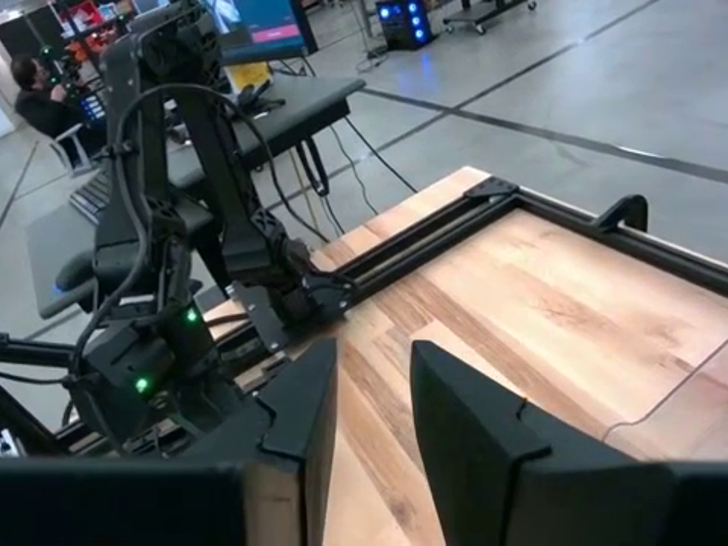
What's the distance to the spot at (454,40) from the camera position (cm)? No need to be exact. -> 468 cm
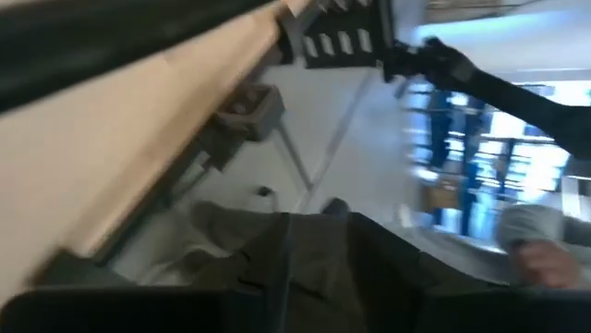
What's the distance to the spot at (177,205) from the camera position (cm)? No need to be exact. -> 25 cm
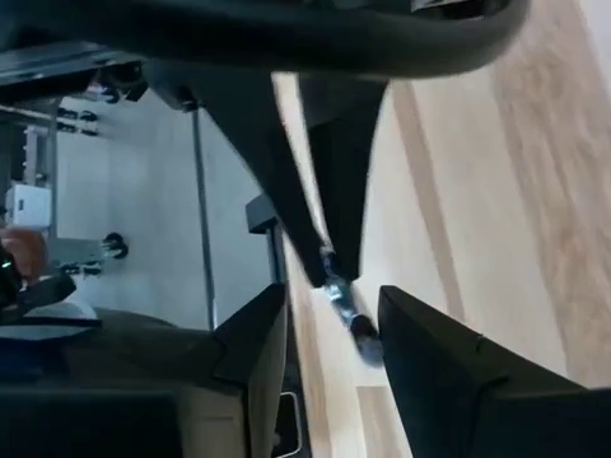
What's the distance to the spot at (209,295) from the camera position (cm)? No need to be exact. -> 191 cm
